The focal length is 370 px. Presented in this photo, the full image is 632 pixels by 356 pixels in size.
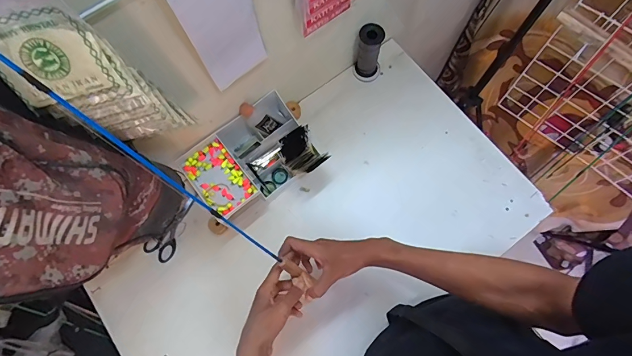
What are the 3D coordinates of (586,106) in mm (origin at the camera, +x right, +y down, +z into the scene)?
(634, -169, 864)

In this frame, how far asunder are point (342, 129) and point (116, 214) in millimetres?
464

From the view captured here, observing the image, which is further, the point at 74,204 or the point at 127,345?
the point at 127,345

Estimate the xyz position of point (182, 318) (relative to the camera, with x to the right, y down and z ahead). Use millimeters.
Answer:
(-249, 262, 688)

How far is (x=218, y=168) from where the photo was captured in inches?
26.51

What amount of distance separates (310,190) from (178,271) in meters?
0.298

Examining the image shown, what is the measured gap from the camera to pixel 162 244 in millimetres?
710

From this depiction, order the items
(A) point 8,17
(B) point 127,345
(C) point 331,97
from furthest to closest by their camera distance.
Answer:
(C) point 331,97
(B) point 127,345
(A) point 8,17

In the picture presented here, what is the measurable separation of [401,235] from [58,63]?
624 mm

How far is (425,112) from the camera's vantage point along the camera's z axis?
77.8cm

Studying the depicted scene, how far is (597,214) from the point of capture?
43.30 inches

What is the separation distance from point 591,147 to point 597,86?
0.509 ft

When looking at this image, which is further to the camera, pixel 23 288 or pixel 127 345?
pixel 127 345

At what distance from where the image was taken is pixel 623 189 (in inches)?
37.64

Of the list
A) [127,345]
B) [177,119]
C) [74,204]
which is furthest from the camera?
[127,345]

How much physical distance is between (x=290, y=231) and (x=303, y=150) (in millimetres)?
185

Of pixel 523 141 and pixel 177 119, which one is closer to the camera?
pixel 177 119

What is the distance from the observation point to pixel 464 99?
42.52 inches

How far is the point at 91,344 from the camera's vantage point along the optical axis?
65.6 centimetres

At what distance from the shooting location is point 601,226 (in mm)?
1110

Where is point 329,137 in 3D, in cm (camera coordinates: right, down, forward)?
(2.8, -8.3, 75.9)

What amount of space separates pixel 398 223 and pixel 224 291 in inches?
14.50

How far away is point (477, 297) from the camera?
1.507ft
